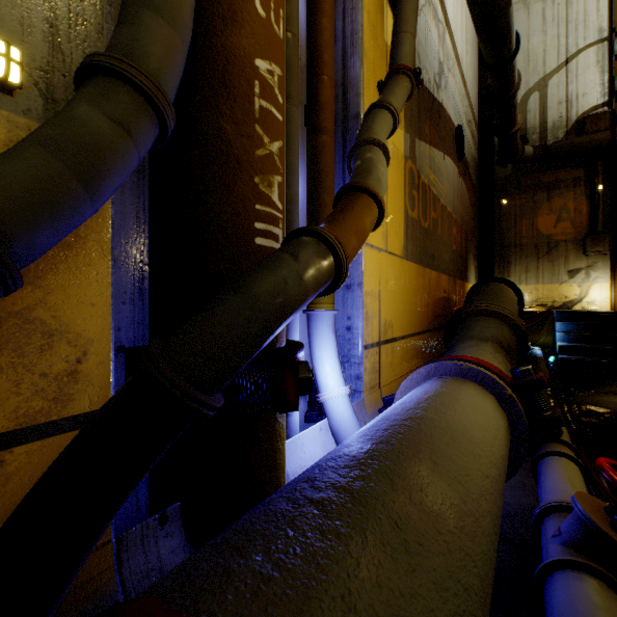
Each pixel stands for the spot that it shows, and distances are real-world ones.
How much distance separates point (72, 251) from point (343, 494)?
1.24 metres

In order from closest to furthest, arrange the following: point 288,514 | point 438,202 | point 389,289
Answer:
point 288,514 < point 389,289 < point 438,202

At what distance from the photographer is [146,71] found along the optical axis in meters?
1.16

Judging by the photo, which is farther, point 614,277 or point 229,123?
point 614,277

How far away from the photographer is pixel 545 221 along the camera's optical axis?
1028 centimetres

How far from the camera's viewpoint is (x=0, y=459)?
1.06 m

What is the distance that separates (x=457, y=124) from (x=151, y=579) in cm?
932

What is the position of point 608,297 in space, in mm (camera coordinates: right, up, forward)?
(8656, 317, 9490)

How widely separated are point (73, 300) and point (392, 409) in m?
1.58

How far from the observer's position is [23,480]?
1106 millimetres

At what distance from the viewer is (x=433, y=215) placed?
5859 millimetres

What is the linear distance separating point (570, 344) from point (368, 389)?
6.42 meters

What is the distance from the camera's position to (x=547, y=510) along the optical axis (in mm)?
1687

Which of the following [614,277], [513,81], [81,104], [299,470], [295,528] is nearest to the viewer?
[295,528]

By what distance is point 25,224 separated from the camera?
867 mm

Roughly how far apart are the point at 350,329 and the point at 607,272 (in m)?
10.3

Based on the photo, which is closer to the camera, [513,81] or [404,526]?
[404,526]

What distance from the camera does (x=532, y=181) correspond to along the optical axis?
10.5 metres

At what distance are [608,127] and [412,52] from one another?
9.87m

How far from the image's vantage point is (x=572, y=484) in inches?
75.1

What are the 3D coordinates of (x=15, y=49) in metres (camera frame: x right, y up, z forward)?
(-0.90, 0.80, 1.02)

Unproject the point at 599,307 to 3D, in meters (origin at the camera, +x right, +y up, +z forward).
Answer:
(8.51, 0.02, 9.60)

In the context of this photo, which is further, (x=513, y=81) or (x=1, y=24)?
(x=513, y=81)
